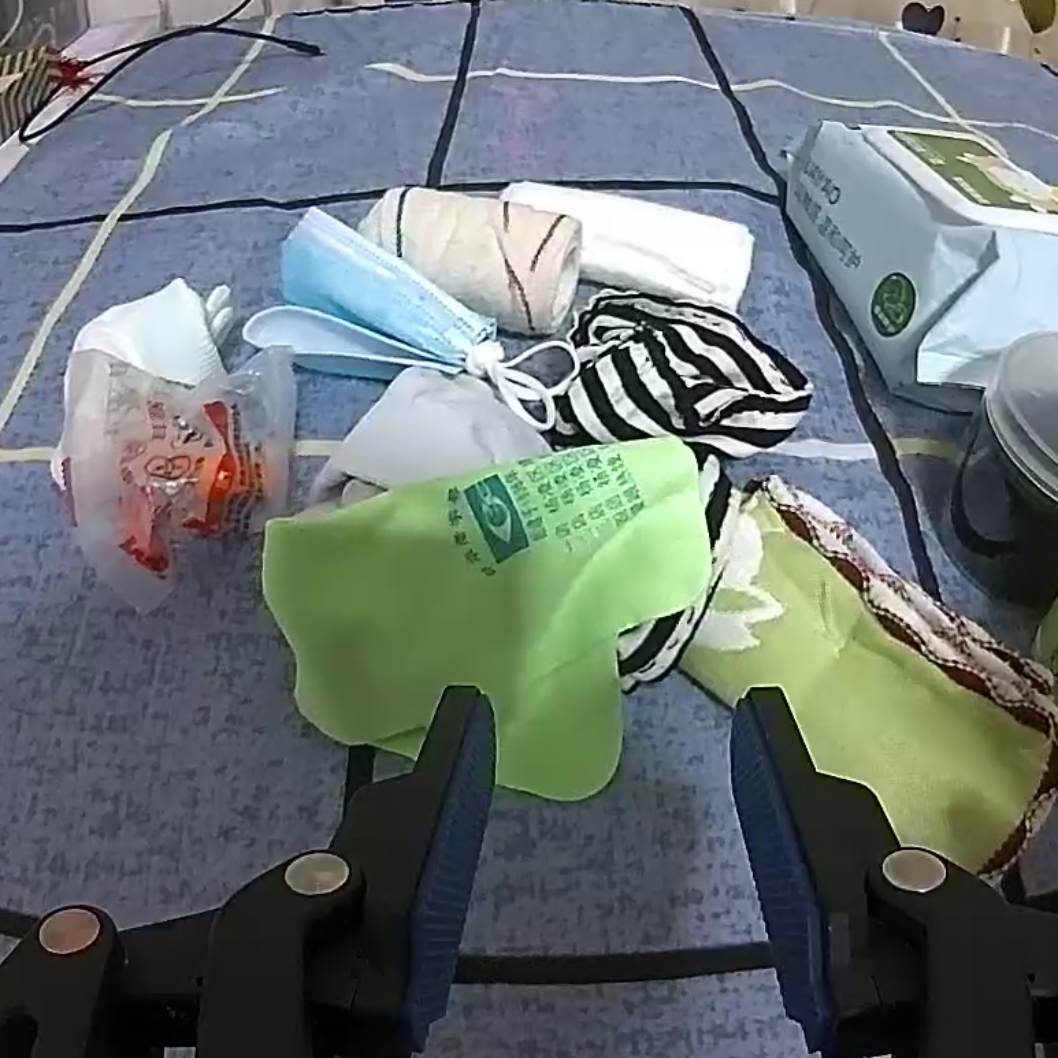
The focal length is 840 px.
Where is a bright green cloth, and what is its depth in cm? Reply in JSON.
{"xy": [508, 576], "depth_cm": 18.3}
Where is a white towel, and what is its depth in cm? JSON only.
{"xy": [637, 244], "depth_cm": 31.6}
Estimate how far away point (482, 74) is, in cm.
46.4
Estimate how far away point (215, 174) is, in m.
0.375
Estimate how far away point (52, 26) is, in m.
0.539
